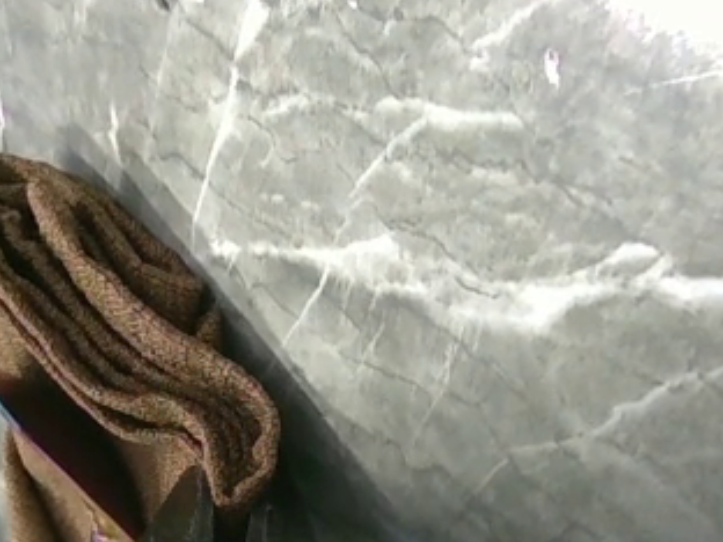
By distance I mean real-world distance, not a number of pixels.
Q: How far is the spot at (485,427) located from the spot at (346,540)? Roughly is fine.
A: 5 centimeters
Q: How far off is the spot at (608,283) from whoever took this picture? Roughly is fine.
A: 8 centimeters
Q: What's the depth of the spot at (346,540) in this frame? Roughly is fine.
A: 14 centimeters
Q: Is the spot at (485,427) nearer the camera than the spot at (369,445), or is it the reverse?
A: the spot at (485,427)
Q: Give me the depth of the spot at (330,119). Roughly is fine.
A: 10 centimeters
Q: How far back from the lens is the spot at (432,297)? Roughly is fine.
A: 10 centimeters
